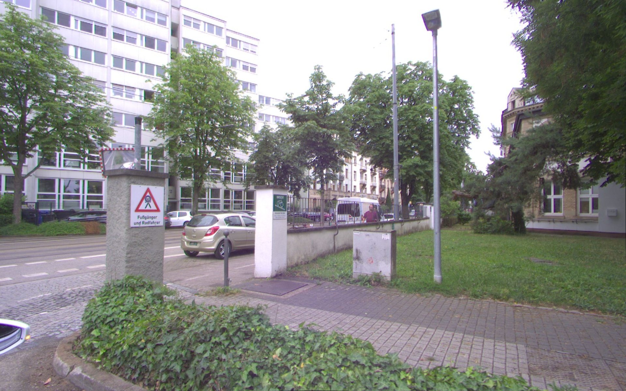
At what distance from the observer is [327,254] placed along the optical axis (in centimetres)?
882

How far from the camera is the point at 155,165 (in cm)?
3426

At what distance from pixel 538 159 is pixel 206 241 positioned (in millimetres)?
14581

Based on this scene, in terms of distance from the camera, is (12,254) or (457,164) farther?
(457,164)

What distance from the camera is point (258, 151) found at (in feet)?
129

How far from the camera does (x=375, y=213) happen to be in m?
15.1

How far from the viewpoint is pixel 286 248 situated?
7.09m

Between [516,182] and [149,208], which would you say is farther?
[516,182]

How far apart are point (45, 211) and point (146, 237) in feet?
98.5

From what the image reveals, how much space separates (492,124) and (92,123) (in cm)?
2266

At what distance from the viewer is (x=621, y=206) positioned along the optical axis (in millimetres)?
16248

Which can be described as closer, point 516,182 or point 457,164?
point 516,182

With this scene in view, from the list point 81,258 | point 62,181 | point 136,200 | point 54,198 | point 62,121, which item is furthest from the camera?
point 62,181

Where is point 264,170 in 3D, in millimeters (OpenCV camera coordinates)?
(-5878, -3532, 38254)

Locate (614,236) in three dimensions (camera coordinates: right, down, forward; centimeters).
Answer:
(1544, 172, 1644)

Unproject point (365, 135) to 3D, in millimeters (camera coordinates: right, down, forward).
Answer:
(5591, -6893, 34778)

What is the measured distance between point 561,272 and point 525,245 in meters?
5.87

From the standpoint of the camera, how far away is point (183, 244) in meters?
10.7

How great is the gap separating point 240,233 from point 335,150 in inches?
361

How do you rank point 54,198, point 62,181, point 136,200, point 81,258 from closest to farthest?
point 136,200 → point 81,258 → point 54,198 → point 62,181

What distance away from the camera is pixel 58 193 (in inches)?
1171

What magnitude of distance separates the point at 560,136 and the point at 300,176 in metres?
31.6

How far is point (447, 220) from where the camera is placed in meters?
25.5
